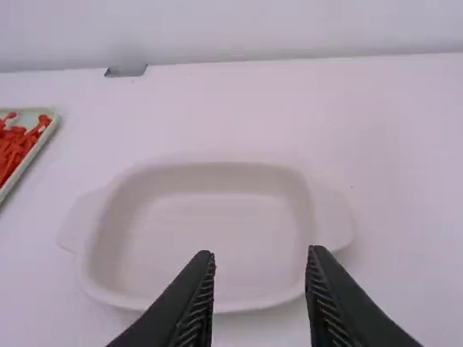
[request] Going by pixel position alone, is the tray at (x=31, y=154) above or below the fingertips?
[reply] Above.
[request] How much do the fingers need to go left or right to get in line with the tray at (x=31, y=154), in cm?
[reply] 26.7 cm left.
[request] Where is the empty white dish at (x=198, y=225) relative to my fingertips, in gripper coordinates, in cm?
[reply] 5.9 cm left, 13.7 cm down, 18.4 cm forward.
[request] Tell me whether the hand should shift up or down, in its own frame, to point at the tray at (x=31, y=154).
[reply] Down.
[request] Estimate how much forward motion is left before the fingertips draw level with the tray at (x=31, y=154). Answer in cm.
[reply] 27.4 cm.
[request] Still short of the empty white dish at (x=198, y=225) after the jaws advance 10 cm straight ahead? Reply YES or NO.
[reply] YES.
